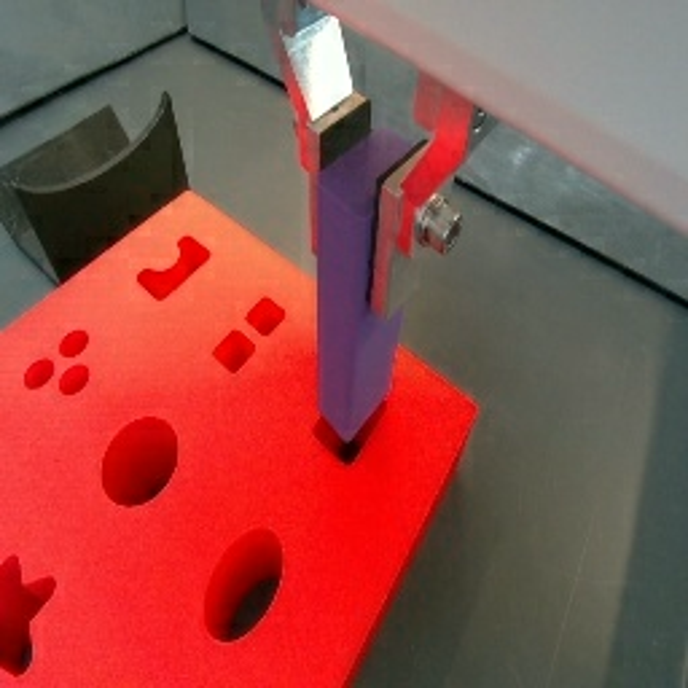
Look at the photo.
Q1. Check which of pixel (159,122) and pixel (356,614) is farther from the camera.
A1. Pixel (159,122).

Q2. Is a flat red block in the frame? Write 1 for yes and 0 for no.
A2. 1

